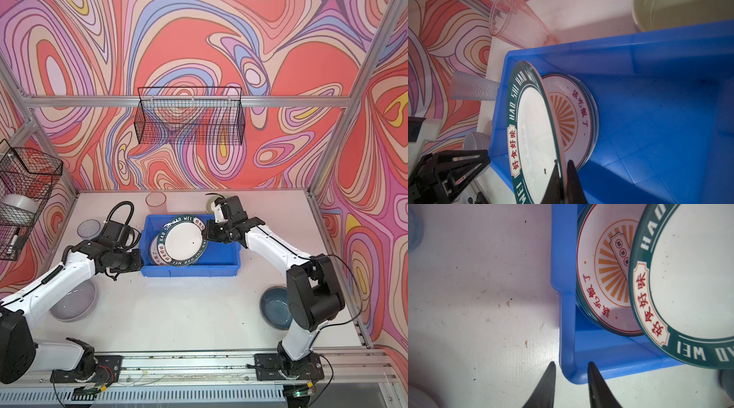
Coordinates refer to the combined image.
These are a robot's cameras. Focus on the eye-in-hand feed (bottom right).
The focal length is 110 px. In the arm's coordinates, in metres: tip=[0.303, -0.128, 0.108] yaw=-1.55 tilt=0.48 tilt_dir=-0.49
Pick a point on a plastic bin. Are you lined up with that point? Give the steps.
Plastic bin: at (562, 257)
Spot straight below the gripper: (569, 367)
Offset right in the image ≈ -0.005 m
Offset up in the image ≈ 0.085 m
Image right, in the arm's axes = (cos(yaw), sin(yaw)) = (cos(-1.55), sin(-1.55)) = (0.021, -1.000)
Image up, in the arm's axes = (-sin(yaw), cos(yaw)) = (1.000, 0.021)
Move = offset right × image right + offset up × image up = -0.005 × (0.021, -1.000) + 0.085 × (1.000, 0.021) = (0.085, 0.007) m
Goal = tip + move = (0.303, -0.128) + (0.085, 0.007) = (0.388, -0.121) m
Distance to move = √(0.085² + 0.007²) = 0.085 m
Lined up (within 0.02 m)? 0.085 ≥ 0.02, so no
